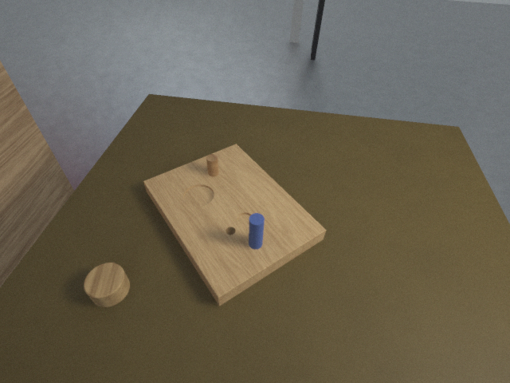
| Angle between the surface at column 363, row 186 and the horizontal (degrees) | 0° |
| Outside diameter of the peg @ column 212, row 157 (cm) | 1.5 cm |
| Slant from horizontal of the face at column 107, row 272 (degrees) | 0° |
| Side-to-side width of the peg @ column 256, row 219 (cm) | 1.5 cm |
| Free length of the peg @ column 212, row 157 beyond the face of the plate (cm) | 2.7 cm |
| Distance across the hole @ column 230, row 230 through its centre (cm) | 1.1 cm |
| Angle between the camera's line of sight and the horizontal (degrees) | 46° |
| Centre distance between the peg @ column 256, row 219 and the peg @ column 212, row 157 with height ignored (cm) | 12.5 cm |
